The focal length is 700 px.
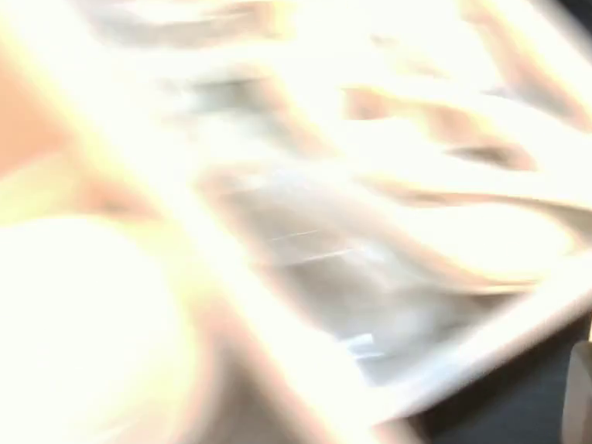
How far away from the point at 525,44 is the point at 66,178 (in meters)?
0.285

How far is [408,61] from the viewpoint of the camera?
38.0 centimetres

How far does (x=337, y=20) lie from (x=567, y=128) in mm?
140

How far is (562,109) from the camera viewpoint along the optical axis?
370 millimetres

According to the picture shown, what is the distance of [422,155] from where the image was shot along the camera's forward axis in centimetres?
36.5

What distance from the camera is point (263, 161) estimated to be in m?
0.378

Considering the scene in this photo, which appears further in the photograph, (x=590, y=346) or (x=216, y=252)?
(x=216, y=252)

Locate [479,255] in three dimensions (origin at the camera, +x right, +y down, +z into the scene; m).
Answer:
(0.094, 0.017, 0.352)

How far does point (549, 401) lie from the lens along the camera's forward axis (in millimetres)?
380

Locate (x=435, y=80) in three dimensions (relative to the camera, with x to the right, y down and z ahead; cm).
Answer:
(7.6, -7.8, 37.6)

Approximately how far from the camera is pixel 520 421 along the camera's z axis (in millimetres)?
376

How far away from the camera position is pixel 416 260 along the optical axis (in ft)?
1.166

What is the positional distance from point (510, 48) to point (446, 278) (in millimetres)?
135

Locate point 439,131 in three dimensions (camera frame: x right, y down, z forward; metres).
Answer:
(0.077, -0.049, 0.370)

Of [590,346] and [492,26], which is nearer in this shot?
[590,346]

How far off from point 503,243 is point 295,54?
0.155 meters

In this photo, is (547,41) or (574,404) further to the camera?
(547,41)

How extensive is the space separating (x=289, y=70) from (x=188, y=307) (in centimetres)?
14.2

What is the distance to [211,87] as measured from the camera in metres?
0.396

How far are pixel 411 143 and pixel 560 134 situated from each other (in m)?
0.081

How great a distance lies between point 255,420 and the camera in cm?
39.5
